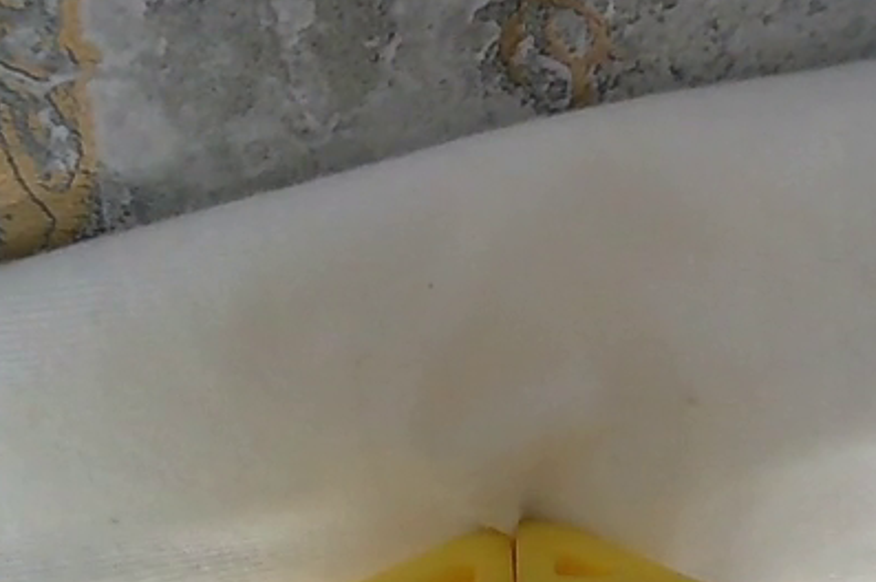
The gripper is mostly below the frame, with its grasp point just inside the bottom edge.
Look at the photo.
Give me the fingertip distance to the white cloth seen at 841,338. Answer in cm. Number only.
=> 4.3
